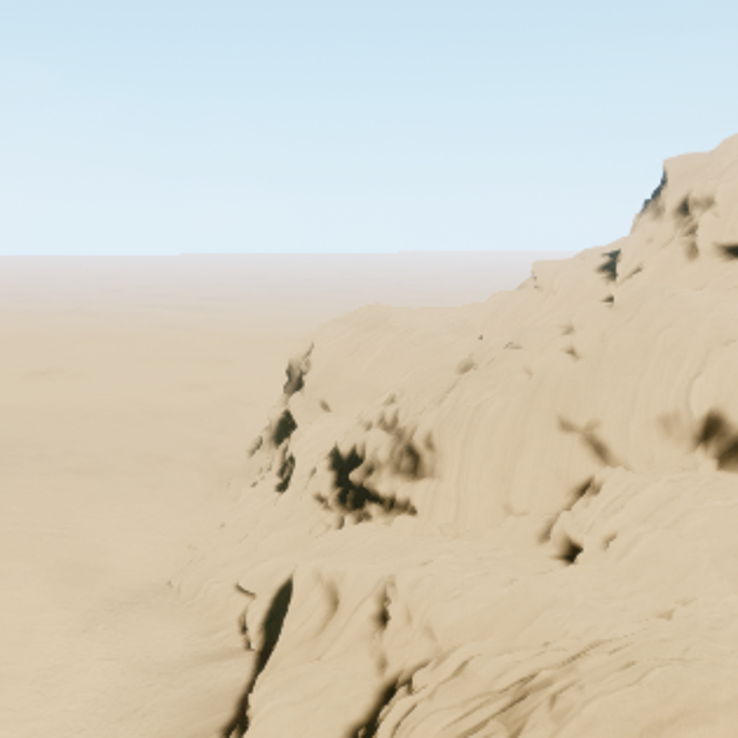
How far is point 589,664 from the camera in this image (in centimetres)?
1636

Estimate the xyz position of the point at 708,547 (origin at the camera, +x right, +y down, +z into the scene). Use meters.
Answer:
(10.26, 5.70, 24.76)

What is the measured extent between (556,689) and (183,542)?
3914cm

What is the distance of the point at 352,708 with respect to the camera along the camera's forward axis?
21819 millimetres

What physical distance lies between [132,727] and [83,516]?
22954 millimetres

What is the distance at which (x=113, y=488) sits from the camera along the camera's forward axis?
189 ft

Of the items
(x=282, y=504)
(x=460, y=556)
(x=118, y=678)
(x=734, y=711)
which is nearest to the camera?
(x=734, y=711)

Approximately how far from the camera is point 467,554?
1143 inches

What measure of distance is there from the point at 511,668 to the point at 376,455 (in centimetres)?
1995

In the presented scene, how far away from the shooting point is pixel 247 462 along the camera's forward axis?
2710 inches

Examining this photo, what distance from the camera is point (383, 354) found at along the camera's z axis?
60.2m

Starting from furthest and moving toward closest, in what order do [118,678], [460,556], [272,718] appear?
[118,678], [460,556], [272,718]

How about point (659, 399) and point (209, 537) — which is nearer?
point (659, 399)

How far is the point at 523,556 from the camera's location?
95.4ft

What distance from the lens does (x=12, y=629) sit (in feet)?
114

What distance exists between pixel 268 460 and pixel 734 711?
50.3 meters

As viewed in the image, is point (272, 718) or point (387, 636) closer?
point (272, 718)

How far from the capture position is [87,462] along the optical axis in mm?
63962

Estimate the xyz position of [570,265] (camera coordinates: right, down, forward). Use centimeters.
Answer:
(1127, -558, 4746)

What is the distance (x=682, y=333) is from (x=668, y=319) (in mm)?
1423

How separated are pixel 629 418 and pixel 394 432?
11477 millimetres

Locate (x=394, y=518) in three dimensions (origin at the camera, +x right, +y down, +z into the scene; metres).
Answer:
(1.06, 7.17, 35.13)

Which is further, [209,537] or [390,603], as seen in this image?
[209,537]
